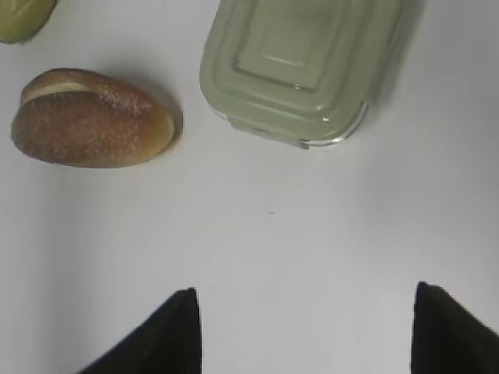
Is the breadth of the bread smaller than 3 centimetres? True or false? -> false
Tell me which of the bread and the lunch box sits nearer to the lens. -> the lunch box
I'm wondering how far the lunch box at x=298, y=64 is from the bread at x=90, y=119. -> 13.6 centimetres
